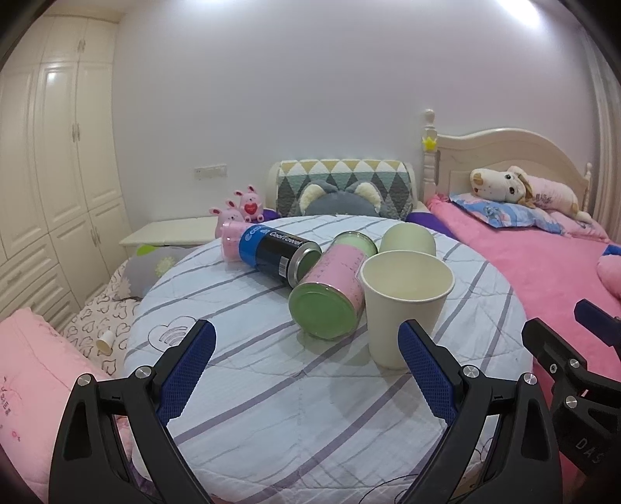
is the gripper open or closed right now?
it's open
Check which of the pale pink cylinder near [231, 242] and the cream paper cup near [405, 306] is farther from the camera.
pale pink cylinder
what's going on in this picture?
a gripper is facing a round, striped quilted surface with some cans and cups on it, in a bedroom with pink bedding and tall white cupboards.
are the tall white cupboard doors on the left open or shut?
they're shut
